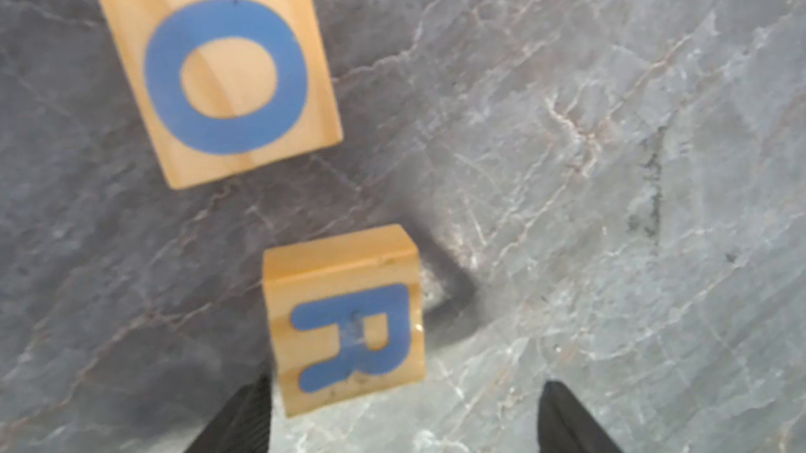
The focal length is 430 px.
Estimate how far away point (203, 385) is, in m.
0.094
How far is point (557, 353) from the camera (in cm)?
12.1
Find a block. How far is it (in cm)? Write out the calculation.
Location: (218, 40)
Opposite edges: (132, 89), (321, 44)
Span in pixels = sqrt((321 - 132)^2 + (89 - 44)^2) = 194 px
Physical span ≈ 3.0 cm
Distance from the camera = focal length * physical span / span in pixels = 430 * 3.0 / 194 = 6.6 cm
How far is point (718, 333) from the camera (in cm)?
13.8
